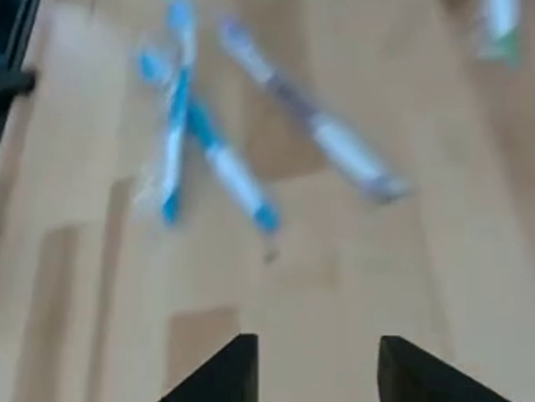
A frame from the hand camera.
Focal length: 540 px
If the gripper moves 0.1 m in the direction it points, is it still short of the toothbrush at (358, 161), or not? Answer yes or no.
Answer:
Yes
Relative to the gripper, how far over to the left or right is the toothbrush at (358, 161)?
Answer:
0.038 m right
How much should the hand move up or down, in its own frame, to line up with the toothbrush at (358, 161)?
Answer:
0.005 m up
